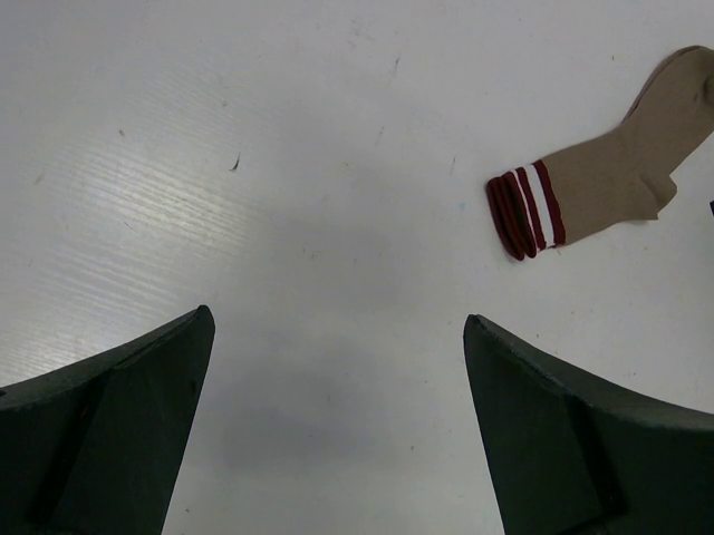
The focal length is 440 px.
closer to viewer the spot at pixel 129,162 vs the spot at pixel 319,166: the spot at pixel 129,162
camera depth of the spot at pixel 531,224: 36 cm
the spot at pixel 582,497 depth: 7 cm
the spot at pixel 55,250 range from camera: 25 cm
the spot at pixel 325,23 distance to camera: 31 cm
